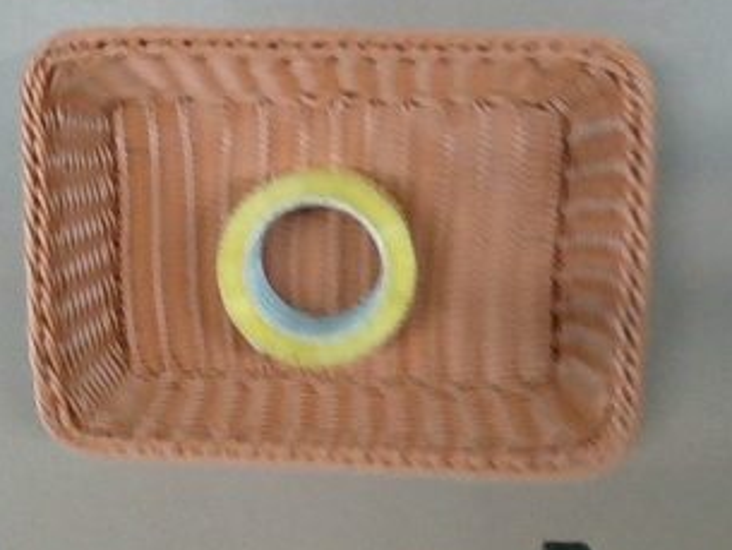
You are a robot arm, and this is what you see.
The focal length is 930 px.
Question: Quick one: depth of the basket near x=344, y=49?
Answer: Roughly 0.498 metres from the viewpoint.

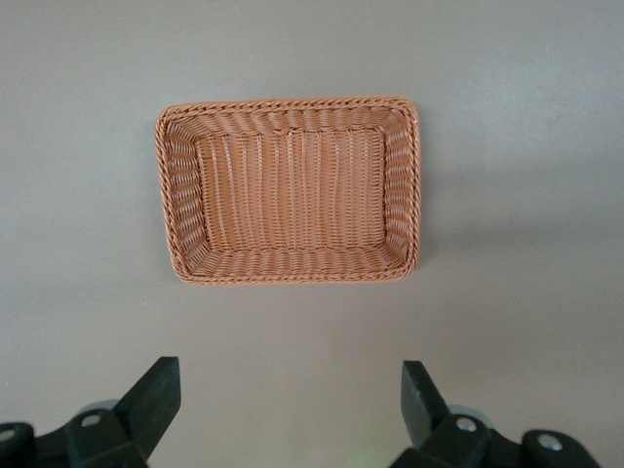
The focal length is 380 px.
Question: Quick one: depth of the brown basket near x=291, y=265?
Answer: Roughly 0.549 metres from the viewpoint.

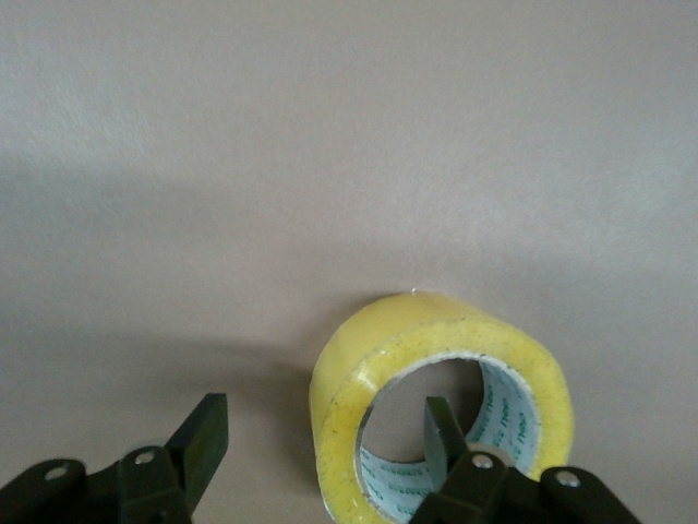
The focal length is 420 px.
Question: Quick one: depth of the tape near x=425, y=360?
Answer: Roughly 0.151 metres from the viewpoint.

